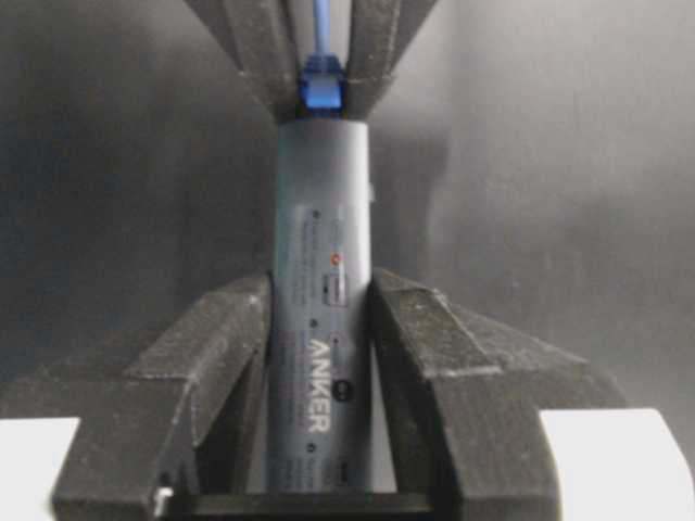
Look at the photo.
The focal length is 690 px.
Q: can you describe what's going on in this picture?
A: a slim grey anker device stands upright in the middle of the view, held between two dark gripper fingers at the bottom. at the top, another pair of dark fingers holds a blue cable connector right at the device's end. the background is a plain dark grey surface.
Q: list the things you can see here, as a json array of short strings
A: ["grey anker device", "blue cable with connector", "dark gripper fingers at the top", "dark gripper fingers at the bottom", "white blocks at the lower left and right edges", "dark grey surface"]
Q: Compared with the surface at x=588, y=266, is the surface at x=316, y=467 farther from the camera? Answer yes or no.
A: No.
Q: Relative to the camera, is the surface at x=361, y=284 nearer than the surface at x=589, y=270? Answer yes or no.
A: Yes.
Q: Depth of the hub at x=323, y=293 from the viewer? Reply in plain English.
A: The depth is 143 mm.
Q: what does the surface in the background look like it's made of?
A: dark grey metal, possibly brushed
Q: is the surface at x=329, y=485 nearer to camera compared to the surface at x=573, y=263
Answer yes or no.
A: Yes.
